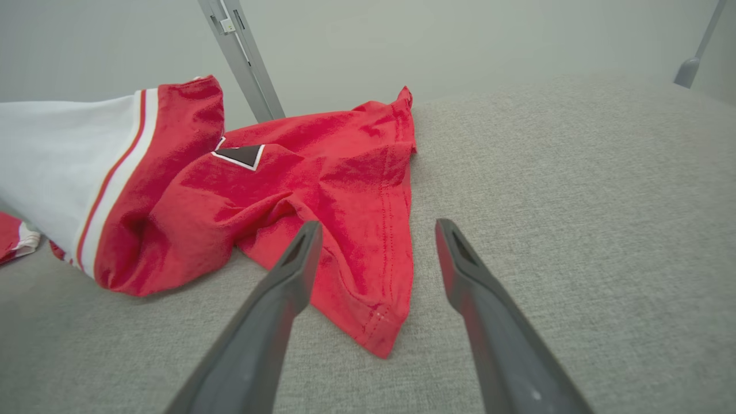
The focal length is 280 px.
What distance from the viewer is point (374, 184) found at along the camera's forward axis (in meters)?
0.215

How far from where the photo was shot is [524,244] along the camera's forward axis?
171 mm

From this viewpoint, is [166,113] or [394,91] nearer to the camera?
[166,113]

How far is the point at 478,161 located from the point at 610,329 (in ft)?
0.479

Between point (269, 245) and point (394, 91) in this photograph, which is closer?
point (269, 245)

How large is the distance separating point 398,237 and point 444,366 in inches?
3.12

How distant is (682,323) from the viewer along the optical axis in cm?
12.5

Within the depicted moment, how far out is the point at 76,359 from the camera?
17.3 centimetres

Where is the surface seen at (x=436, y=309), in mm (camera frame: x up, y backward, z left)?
(-56, -153, -37)

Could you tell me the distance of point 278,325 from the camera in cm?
6.9

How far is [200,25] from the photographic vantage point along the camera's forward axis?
0.559 metres

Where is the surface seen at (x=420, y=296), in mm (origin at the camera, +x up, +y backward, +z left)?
(-51, -160, -30)

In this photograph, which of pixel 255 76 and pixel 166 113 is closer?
pixel 166 113

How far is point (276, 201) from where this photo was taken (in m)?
0.202

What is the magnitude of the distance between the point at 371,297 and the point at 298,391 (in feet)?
0.186

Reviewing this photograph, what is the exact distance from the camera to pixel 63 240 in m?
0.178

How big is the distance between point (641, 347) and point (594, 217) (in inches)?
3.16

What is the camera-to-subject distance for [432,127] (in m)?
0.303

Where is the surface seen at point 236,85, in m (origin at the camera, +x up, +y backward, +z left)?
(0.272, -0.638, 0.298)

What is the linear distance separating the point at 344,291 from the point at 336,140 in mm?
193

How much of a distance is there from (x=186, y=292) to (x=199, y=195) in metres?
0.068

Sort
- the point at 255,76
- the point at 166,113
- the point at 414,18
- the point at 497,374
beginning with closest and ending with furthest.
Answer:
the point at 497,374, the point at 166,113, the point at 414,18, the point at 255,76

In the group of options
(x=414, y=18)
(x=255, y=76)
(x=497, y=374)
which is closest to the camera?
(x=497, y=374)
